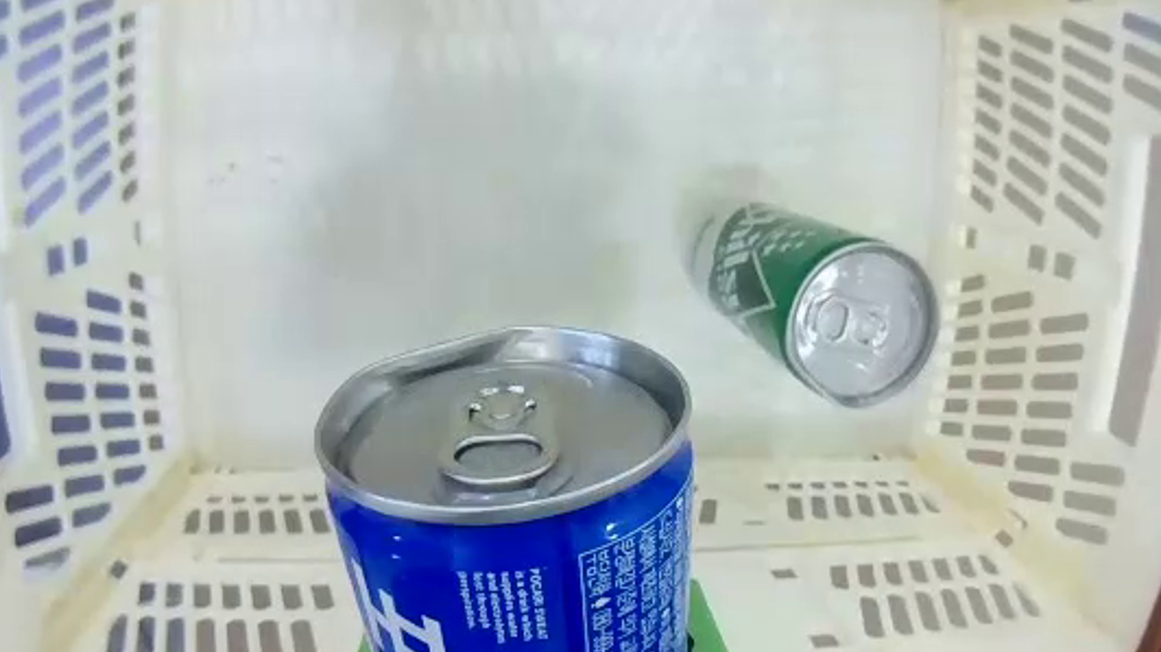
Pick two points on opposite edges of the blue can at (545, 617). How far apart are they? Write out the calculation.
True span: about 4.6 cm
Edge pixels: (372, 647), (688, 594)
Span in pixels = sqrt((688 - 372)^2 + (647 - 594)^2) = 320 px
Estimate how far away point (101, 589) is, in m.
0.253
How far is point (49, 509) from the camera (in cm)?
22.5
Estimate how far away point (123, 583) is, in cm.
26.3
